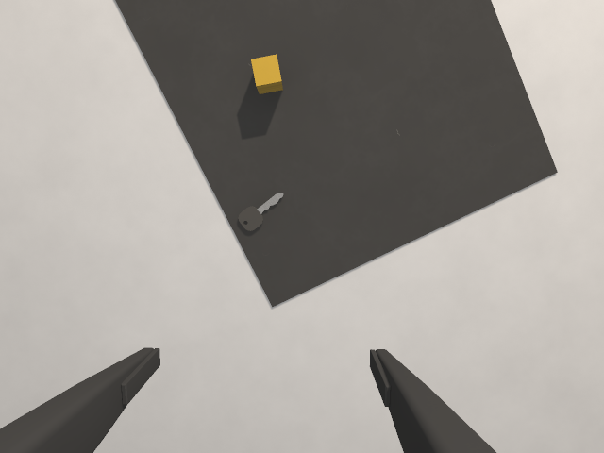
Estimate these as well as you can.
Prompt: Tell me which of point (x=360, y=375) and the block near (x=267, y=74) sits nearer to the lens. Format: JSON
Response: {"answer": "block near (x=267, y=74)"}

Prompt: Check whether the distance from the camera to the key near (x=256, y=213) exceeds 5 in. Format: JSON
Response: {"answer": true}

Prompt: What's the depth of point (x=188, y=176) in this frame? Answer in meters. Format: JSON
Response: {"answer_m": 0.302}

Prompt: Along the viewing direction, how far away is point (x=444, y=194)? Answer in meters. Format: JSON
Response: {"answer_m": 0.305}

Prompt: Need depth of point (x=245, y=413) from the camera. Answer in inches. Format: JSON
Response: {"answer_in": 13.0}

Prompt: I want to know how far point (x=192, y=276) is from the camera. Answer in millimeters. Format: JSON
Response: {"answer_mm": 313}

